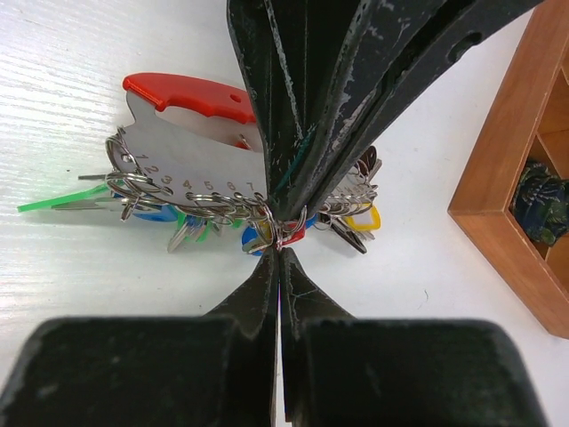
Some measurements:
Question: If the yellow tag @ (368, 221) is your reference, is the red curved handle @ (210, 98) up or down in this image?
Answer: up

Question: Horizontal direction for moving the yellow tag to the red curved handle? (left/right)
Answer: left

